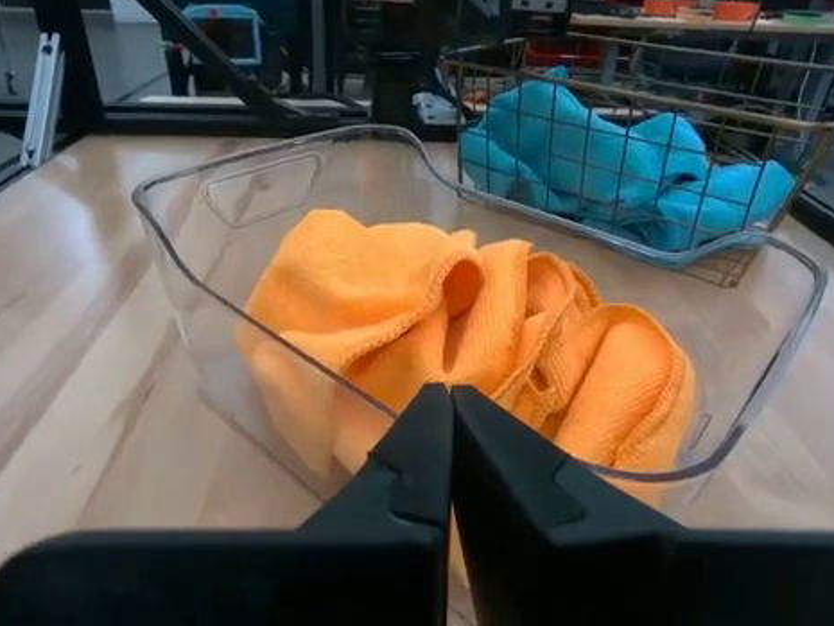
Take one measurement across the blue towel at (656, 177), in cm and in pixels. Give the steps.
True span ≈ 23.9 cm
Opposite edges: (482, 119), (769, 215)
Span in pixels = √((769 - 482)² + (215 - 119)²) = 303 px
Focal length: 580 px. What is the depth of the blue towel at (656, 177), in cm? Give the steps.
Depth = focal length × true span / span in pixels = 580 × 23.9 / 303 = 45.7 cm
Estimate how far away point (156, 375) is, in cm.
31.1
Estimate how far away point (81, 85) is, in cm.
64.2
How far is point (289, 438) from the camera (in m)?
0.236
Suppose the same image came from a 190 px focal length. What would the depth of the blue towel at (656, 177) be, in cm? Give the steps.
Depth = focal length × true span / span in pixels = 190 × 23.9 / 303 = 15.0 cm
